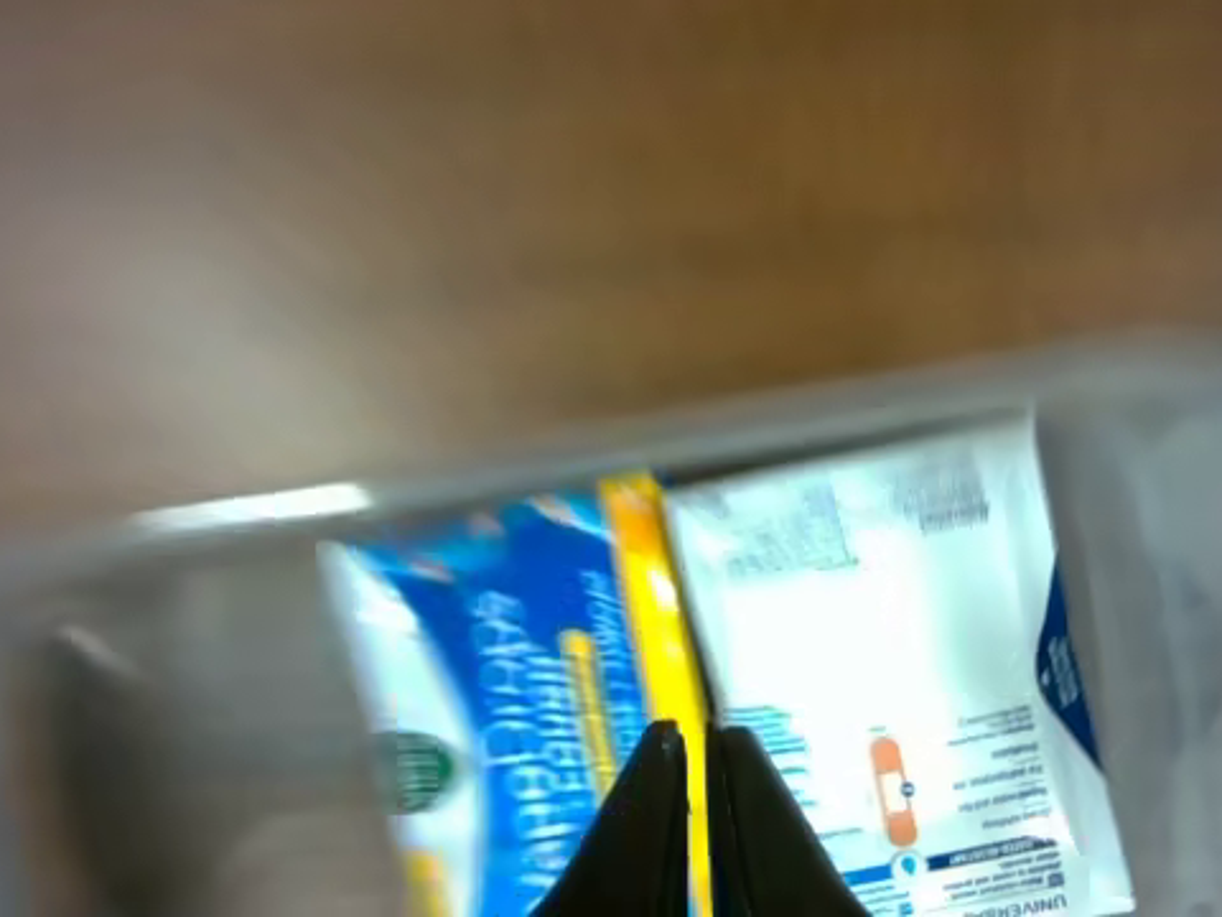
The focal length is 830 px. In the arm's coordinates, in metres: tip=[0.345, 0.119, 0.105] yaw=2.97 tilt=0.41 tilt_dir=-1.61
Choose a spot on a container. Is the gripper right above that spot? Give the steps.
Container: at (143, 780)
Where the gripper would land: (739, 609)
Error right in the picture ≈ -0.175 m
Error up in the picture ≈ -0.065 m
Picture right, in the arm's axes = (cos(yaw), sin(yaw)) = (cos(2.97), sin(2.97)) = (-0.985, 0.171)
Picture up, in the arm's axes = (-sin(yaw), cos(yaw)) = (-0.171, -0.985)
Move = error right × picture right + error up × picture up = -0.175 × (-0.985, 0.171) + (-0.065) × (-0.171, -0.985) = (0.183, 0.034) m
Target = tip + move = (0.345, 0.119) + (0.183, 0.034) = (0.528, 0.153) m
Length of the move = √(0.183² + 0.034²) = 0.186 m
Lined up (within 0.02 m)? 0.186 ≥ 0.02, so no
